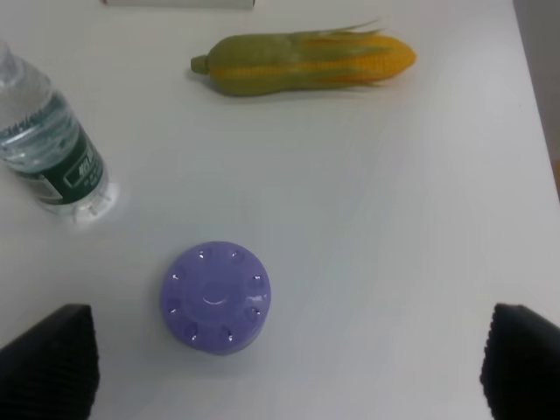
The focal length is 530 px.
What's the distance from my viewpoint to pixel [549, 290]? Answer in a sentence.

It's about 40.1 cm away.

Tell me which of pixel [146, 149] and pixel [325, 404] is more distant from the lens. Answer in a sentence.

Pixel [146, 149] is the farther one.

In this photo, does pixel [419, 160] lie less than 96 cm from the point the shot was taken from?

yes

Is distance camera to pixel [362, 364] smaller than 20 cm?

no

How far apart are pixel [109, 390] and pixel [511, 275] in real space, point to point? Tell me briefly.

Close to 30.9 cm.

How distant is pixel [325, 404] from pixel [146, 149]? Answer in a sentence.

They're about 25.5 cm apart.

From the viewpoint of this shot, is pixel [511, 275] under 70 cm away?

yes

